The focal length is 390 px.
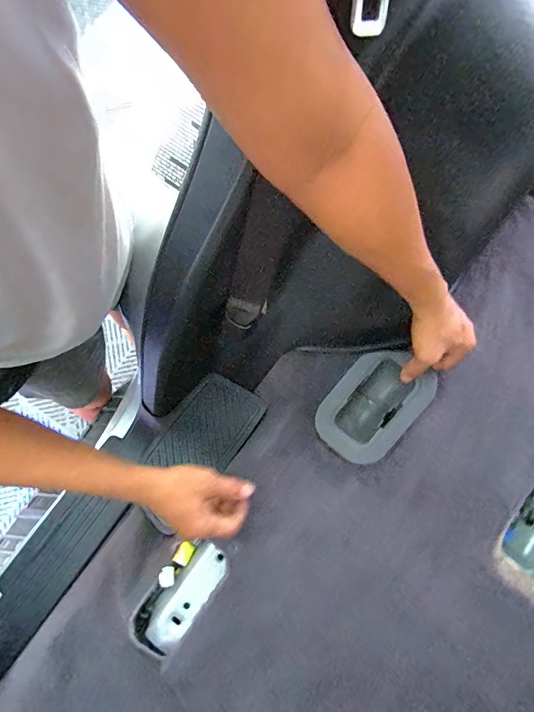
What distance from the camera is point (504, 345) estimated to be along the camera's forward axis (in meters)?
0.564

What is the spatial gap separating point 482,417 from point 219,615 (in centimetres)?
44.1

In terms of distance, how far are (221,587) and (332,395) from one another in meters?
0.300

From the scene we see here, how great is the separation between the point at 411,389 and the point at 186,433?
1.187ft

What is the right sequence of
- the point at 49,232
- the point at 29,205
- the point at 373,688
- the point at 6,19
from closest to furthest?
1. the point at 6,19
2. the point at 29,205
3. the point at 49,232
4. the point at 373,688

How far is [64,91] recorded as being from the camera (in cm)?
22.2

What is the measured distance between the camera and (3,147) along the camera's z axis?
21.3 centimetres

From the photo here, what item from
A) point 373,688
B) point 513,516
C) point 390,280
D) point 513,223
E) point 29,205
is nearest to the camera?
point 29,205

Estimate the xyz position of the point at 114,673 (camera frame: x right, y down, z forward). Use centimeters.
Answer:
(-24.1, 50.1, 59.6)

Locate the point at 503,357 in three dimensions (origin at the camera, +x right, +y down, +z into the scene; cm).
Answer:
(33.0, 0.4, 56.0)

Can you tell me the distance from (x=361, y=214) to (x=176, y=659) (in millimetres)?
583

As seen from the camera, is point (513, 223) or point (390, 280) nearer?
point (390, 280)

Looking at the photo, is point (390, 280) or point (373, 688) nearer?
point (390, 280)

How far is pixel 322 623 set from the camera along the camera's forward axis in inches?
19.08

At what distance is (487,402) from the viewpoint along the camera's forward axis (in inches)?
21.46

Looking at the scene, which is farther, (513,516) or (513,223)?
(513,223)

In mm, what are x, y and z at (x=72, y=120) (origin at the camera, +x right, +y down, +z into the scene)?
(-117, -140, 240)

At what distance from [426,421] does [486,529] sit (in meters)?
0.152

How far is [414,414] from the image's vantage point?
520 millimetres

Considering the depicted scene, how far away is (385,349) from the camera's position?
53.8cm

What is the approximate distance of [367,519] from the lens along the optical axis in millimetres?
519

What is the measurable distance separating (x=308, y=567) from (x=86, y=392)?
468 millimetres

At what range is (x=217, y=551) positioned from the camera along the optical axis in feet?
1.734
